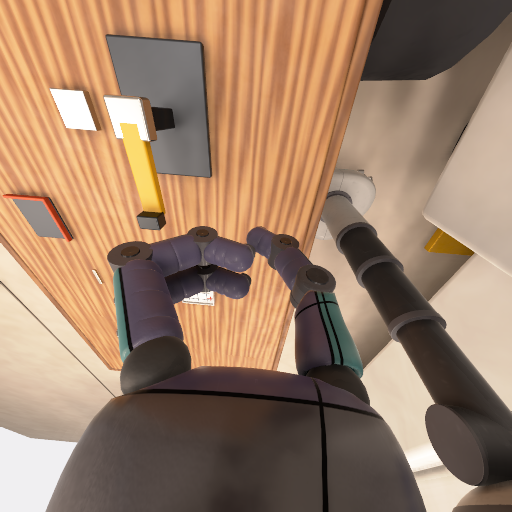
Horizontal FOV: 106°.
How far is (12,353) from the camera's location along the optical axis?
297.2cm

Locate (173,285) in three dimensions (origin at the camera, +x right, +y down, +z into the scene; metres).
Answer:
(-0.029, 0.011, 0.069)

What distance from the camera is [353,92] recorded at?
327 millimetres

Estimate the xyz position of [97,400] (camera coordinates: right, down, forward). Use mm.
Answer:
(-3353, 3057, 4090)

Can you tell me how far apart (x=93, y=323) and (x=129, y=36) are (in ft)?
3.029

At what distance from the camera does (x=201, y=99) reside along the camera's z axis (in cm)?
33.3

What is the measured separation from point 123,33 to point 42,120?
0.239 m

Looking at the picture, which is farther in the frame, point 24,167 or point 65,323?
point 65,323

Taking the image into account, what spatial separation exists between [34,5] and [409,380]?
7.038 ft

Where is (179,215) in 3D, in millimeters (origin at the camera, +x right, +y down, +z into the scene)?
(-191, -101, 482)

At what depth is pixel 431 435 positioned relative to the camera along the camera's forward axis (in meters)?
0.329

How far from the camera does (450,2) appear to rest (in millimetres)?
431

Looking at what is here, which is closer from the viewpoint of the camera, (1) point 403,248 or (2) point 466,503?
(2) point 466,503

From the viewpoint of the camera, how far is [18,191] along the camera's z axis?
0.469m

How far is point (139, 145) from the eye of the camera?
0.272m

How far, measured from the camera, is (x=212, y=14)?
0.285m

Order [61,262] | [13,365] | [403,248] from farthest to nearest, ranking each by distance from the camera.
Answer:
[13,365] → [403,248] → [61,262]

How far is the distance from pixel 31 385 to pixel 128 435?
6279 mm

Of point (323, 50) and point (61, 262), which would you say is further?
point (61, 262)

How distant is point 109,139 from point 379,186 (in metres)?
1.374

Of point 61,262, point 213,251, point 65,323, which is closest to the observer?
point 213,251

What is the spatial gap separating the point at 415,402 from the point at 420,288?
35.36 inches

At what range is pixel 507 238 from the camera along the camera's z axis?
58.4 cm
